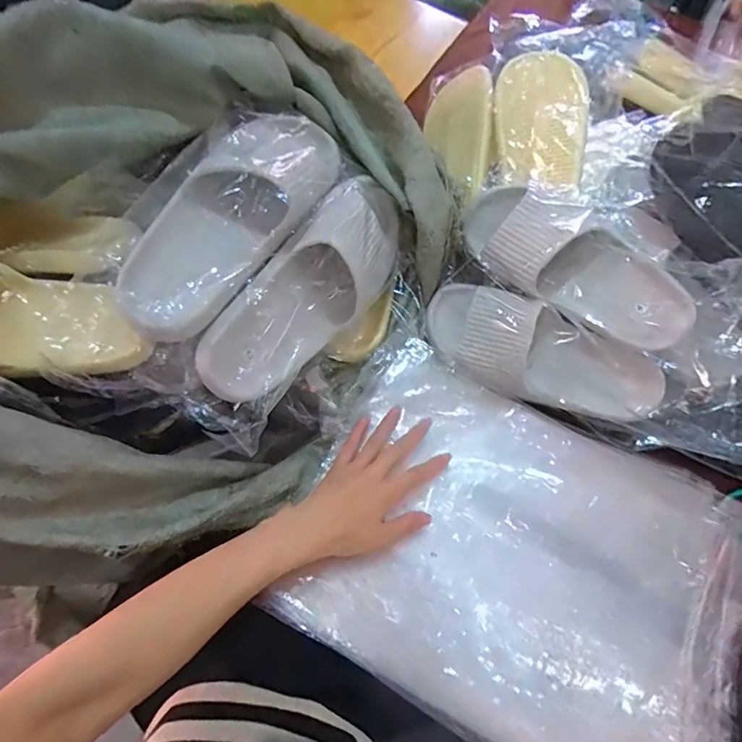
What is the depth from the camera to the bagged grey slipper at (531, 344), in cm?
52.4
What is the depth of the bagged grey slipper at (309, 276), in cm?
48.7
